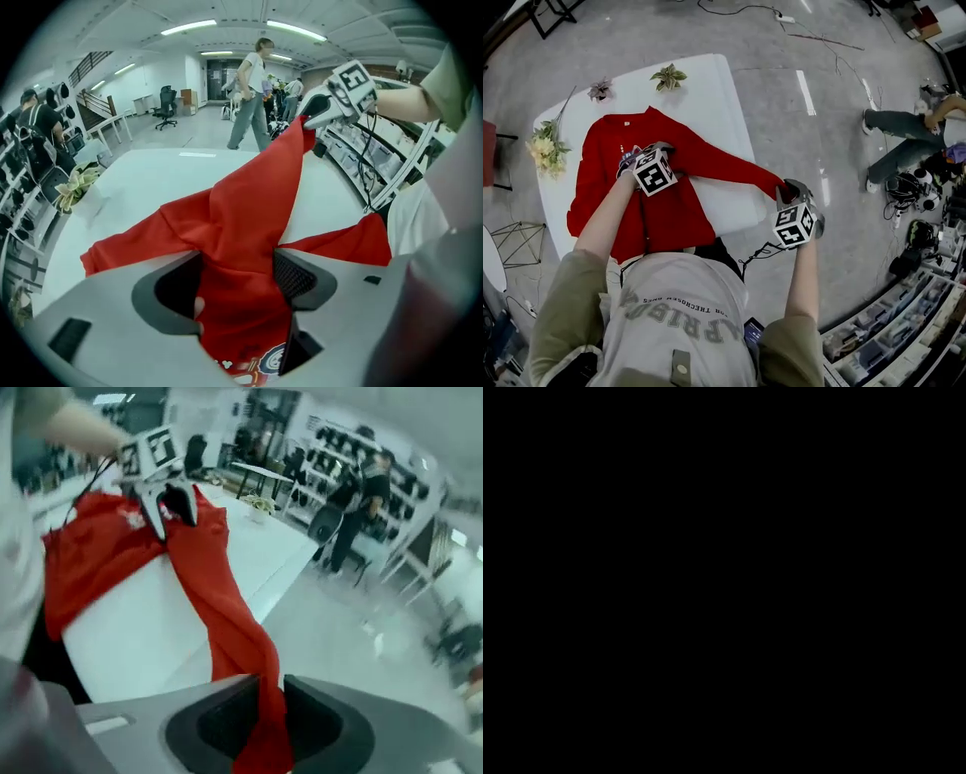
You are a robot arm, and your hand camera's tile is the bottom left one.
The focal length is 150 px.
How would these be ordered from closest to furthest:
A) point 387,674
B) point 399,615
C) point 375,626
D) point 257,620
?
point 257,620, point 387,674, point 375,626, point 399,615

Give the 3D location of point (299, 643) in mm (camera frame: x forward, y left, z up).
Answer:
(1079, -446, -494)

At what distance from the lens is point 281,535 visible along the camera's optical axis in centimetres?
44.0

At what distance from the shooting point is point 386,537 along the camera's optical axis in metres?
1.43

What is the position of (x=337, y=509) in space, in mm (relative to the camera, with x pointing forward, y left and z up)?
(1320, -943, 758)

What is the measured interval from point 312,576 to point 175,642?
1831 mm

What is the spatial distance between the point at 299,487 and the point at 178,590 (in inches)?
120.73

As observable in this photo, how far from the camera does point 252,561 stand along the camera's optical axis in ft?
1.07

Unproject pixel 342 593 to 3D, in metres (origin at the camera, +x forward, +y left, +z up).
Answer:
(1.662, -1.286, -0.142)

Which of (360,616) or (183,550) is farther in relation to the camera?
(360,616)

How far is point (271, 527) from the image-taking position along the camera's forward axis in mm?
470

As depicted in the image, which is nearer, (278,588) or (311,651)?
(278,588)

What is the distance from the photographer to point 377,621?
1.46 metres

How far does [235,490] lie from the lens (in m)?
3.25

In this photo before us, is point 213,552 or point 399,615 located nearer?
point 213,552

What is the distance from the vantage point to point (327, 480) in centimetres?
212.6

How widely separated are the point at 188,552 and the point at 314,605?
4.752 ft

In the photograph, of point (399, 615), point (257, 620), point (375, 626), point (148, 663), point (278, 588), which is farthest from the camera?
point (399, 615)

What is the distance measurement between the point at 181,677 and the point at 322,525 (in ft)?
5.70

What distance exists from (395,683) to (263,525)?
2.03 meters

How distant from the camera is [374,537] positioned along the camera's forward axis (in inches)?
59.97

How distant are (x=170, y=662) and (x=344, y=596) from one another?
200.4cm

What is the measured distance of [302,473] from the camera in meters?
2.32
